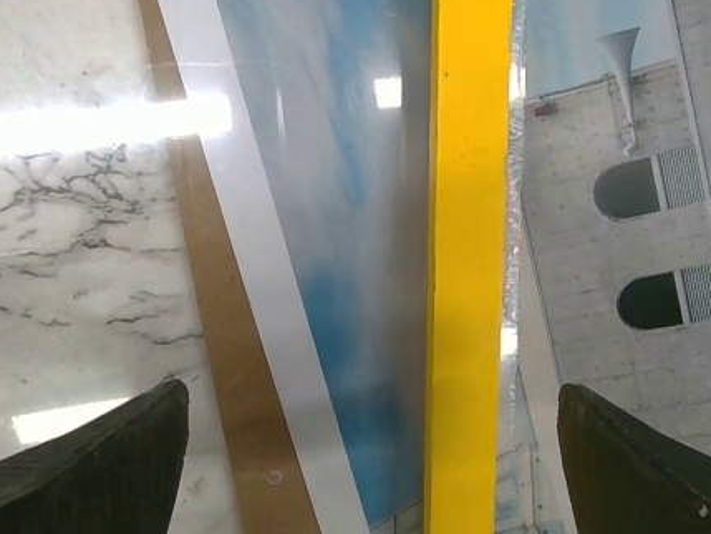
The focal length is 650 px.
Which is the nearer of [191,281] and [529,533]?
[191,281]

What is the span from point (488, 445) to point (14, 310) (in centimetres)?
13.8

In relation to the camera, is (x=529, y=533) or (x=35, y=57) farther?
(x=529, y=533)

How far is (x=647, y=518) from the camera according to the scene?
90 mm

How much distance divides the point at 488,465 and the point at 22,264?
142 mm

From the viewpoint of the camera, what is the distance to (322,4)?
0.19m

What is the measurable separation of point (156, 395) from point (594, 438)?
0.09m

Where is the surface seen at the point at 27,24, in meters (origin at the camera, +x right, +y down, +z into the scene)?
(-0.084, -0.062, 0.177)

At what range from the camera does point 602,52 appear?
20.2cm

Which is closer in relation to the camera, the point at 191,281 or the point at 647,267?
the point at 191,281

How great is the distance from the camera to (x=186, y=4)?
0.18 metres

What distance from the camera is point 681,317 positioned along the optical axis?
216 mm

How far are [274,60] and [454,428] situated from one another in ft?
0.38

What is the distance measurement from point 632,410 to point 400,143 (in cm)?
12.2

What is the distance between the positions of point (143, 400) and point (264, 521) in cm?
8.8

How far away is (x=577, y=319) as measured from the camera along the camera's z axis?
0.21 m

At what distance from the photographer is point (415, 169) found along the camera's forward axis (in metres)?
0.20

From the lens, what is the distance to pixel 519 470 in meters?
0.21

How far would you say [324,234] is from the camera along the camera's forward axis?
19.5 cm

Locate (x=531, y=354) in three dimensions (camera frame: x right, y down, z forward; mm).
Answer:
(57, 28, 207)

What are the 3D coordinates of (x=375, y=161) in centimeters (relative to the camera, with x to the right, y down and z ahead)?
(0.6, -3.1, 19.6)
